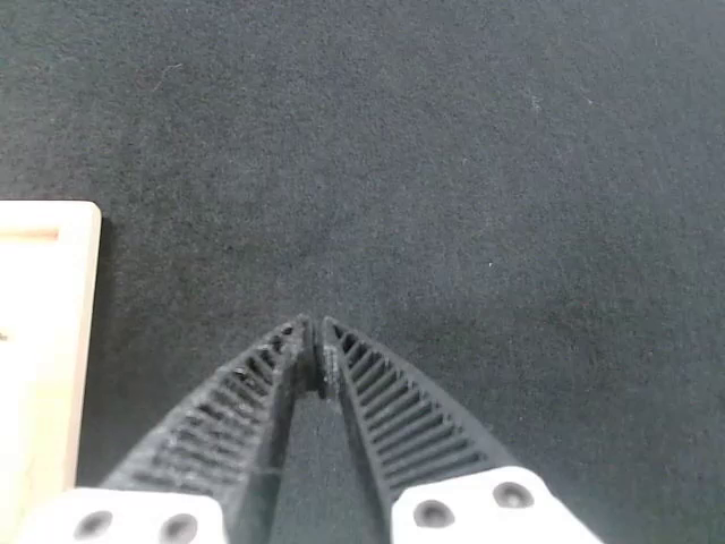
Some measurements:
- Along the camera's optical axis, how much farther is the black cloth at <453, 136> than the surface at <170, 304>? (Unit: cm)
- about 3.8 cm
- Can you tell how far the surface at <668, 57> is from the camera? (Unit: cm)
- about 24.8 cm
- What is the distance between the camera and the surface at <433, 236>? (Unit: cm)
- about 20.2 cm
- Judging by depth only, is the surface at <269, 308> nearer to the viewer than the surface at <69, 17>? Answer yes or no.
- yes
